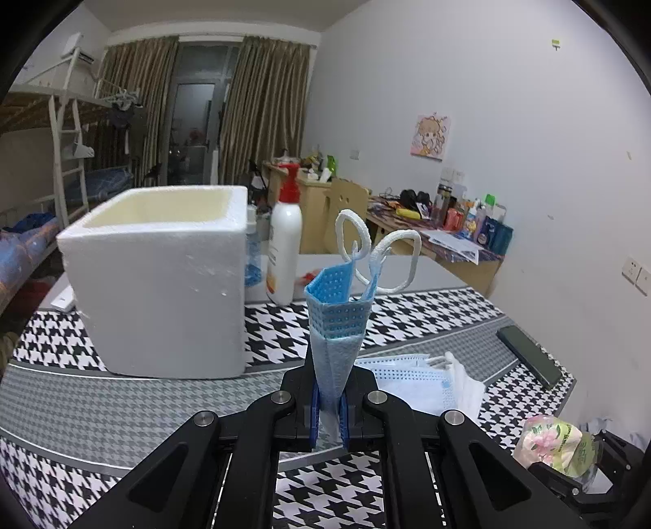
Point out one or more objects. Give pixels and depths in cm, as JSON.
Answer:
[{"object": "white pump bottle", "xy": [285, 244], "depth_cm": 31.8}, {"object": "small blue spray bottle", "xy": [252, 252], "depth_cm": 36.9}, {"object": "open white foam box", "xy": [163, 277], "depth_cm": 15.6}, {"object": "folded blue face mask", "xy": [338, 326], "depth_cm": 6.7}]

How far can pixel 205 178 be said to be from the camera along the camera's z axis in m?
3.189

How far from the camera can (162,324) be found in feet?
0.575

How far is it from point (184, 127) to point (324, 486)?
404.7cm

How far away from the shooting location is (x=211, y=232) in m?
0.154

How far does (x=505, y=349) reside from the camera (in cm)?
35.3

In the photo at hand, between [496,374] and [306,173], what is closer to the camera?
[496,374]

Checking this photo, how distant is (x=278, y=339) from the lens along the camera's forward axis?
0.987 feet

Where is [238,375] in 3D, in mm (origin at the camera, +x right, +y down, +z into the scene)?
(-91, 95, 235)

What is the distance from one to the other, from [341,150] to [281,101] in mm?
1605

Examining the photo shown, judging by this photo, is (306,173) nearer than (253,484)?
No

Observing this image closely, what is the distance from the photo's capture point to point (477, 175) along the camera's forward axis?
1.078 meters

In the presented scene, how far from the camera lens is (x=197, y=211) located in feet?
0.916

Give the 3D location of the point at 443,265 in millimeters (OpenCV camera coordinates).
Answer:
(375, -59, 745)

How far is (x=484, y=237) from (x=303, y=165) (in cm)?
227.2

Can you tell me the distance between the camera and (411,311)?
1.364 ft

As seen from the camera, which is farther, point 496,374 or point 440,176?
point 440,176

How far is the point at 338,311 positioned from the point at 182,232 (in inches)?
5.36
